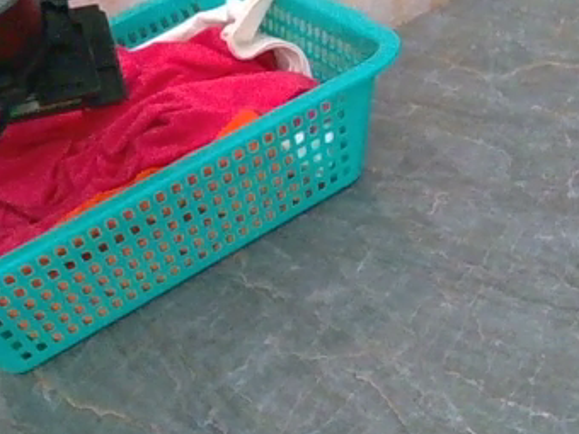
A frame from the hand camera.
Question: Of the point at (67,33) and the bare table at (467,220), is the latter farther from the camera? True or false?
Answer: true

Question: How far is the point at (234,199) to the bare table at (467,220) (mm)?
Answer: 150 millimeters

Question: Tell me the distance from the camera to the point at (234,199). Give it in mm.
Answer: 420 millimeters

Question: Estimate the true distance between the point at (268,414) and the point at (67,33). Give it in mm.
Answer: 234 millimeters

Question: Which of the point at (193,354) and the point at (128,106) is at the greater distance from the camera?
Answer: the point at (128,106)

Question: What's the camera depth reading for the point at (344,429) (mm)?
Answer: 345 millimeters

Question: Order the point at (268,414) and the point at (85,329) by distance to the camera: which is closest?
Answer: the point at (268,414)

